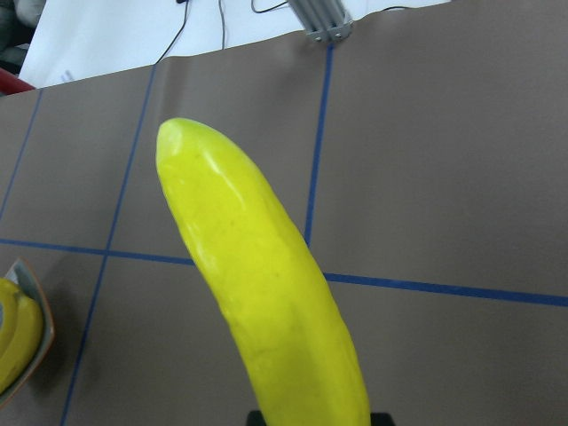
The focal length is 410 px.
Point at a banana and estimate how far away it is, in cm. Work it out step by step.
Pixel: (249, 252)
Edges: (215, 297), (310, 253)
Span in pixels = √((310 - 215)² + (297 - 253)²) = 105 px
Physical span ≈ 3.4 cm
Distance = focal length × physical span / span in pixels = 410 × 3.4 / 105 = 13.3 cm
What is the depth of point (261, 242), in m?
0.128
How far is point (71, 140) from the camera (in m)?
0.901
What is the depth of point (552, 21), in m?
0.491
